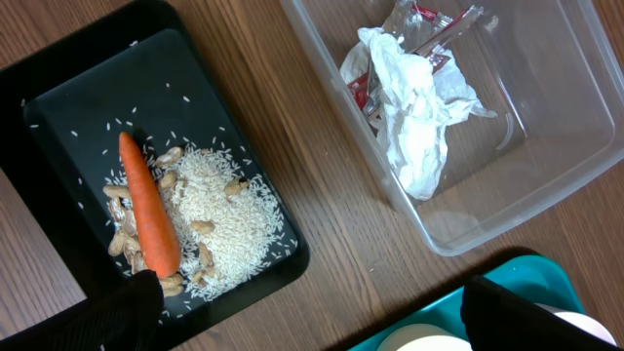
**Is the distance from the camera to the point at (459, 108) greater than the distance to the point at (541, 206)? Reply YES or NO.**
YES

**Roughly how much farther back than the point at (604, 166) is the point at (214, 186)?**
71 mm

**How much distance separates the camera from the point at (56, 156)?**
293 mm

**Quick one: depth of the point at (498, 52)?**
309 mm

